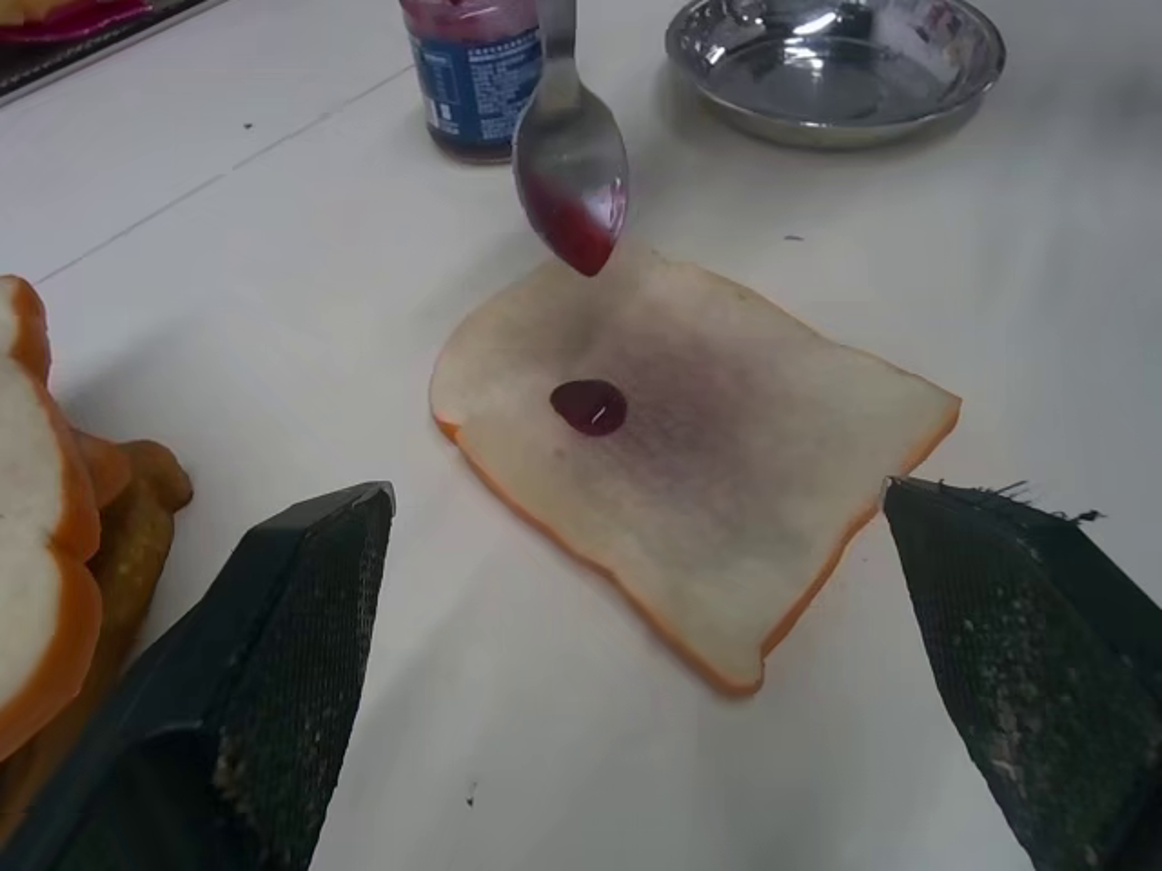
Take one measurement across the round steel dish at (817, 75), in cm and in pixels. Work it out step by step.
Physical size ≈ 12.6 cm
Edges: (687, 75), (999, 75)
Size in pixels = 999 − 687 = 312 px
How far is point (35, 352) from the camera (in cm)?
17.5
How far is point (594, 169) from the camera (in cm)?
16.4
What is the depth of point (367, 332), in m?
0.250
